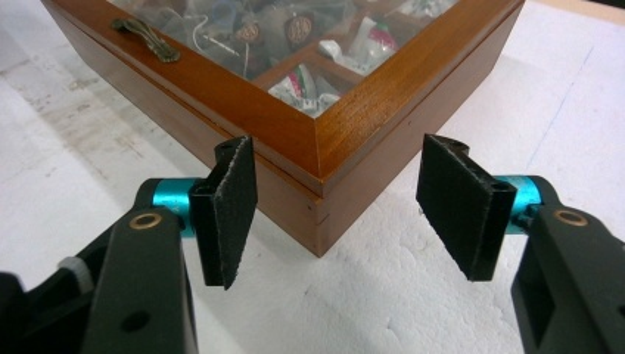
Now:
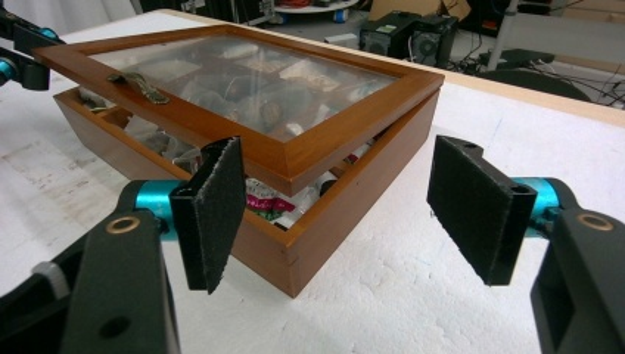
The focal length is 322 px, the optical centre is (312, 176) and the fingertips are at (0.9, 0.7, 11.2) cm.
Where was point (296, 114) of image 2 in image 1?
[331, 29]
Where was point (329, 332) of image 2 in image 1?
[360, 302]
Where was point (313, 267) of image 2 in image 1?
[344, 223]
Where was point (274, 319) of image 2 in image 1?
[296, 280]
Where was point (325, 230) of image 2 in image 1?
[363, 182]
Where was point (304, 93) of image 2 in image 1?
[343, 4]
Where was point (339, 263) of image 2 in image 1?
[376, 219]
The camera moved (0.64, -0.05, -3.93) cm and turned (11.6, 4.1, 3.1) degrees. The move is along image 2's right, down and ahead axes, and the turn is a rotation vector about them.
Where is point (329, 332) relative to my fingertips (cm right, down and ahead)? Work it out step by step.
Match in image 1: (360, 302)
Lens distortion: small
With the camera's turn undone = (360, 302) rotated by (-11.6, -4.1, -3.1) degrees = (350, 381)
Shift in y = 381 − 332 = 49 px
Pixels from centre = 381 − 176 = 205 px
Depth = (focal length × move down − pixels from centre × move ahead) / shift = (322 × (-0.05) − 205 × (-3.93)) / 49 = (-16.1 − (-805.65)) / 49 = 789.55 / 49 = 16.1 cm
Right of the camera = (x − centre x) × depth / focal length = (329 − 312) × 16.1 / 322 = 0.9 cm
Down from the camera = (y − centre y) × depth / focal length = (332 − 176) × 16.1 / 322 = 7.8 cm
Offset = (right, down, depth) − fingertips = (0.9, 7.8, 16.1) − (0.9, 0.7, 11.2) = (0.0, 7.1, 4.9) cm
If I closed now, would that point be between the fingertips? no
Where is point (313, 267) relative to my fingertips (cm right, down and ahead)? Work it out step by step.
Match in image 1: (344, 223)
Lens distortion: small
With the camera's turn undone = (344, 223) rotated by (-11.6, -4.1, -3.1) degrees = (326, 291)
Shift in y = 291 − 267 = 24 px
Pixels from centre = 291 − 176 = 115 px
Depth = (focal length × move down − pixels from centre × move ahead) / shift = (322 × (-0.05) − 115 × (-3.93)) / 24 = (-16.1 − (-451.95)) / 24 = 435.85 / 24 = 18.2 cm
Right of the camera = (x − centre x) × depth / focal length = (313 − 312) × 18.2 / 322 = 0.1 cm
Down from the camera = (y − centre y) × depth / focal length = (267 − 176) × 18.2 / 322 = 5.1 cm
Offset = (right, down, depth) − fingertips = (0.1, 5.1, 18.2) − (0.9, 0.7, 11.2) = (-0.8, 4.4, 7.0) cm
If I closed now, would that point be between the fingertips? no
